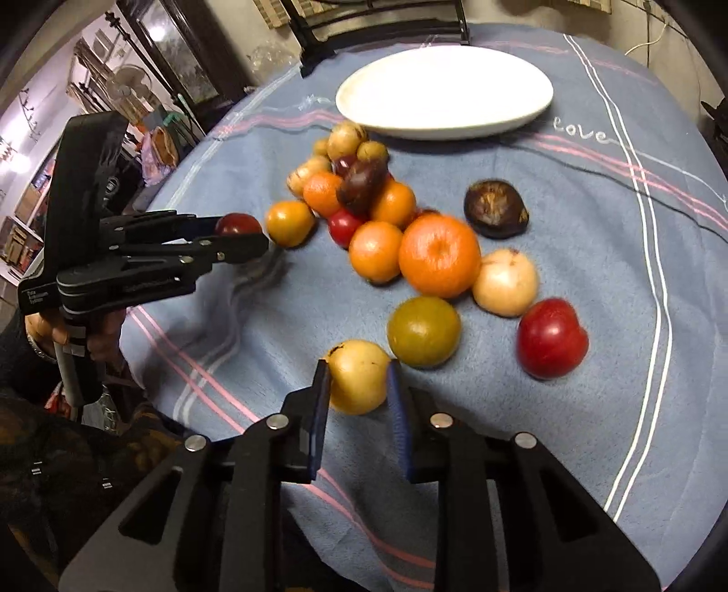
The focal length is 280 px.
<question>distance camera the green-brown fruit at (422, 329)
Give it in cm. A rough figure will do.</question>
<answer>~13 centimetres</answer>
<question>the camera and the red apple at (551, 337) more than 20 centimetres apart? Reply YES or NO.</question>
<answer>NO</answer>
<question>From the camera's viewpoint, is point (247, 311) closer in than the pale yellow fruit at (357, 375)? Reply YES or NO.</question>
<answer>NO</answer>
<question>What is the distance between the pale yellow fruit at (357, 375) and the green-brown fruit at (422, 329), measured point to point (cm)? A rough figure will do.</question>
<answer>~4 centimetres</answer>
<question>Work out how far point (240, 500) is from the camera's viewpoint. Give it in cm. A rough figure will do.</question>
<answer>~5 centimetres</answer>
